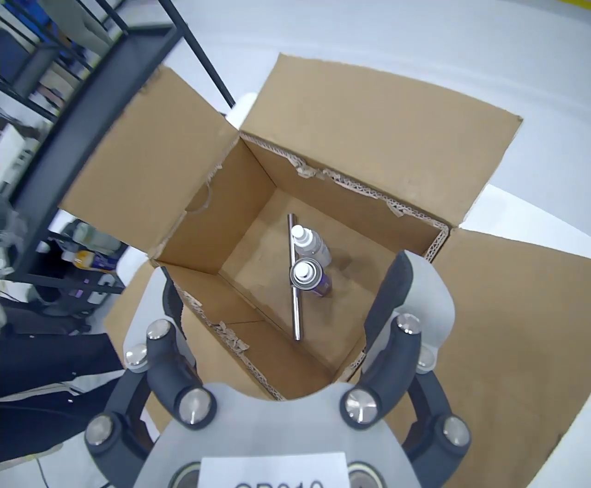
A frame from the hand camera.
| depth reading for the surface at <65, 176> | 47.6 centimetres |
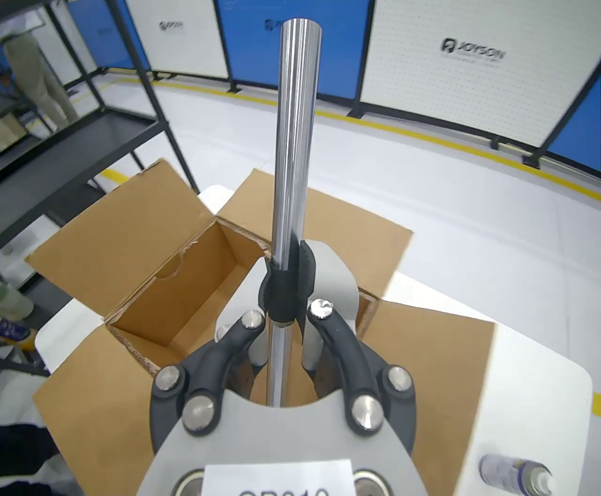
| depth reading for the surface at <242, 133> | 201.9 centimetres |
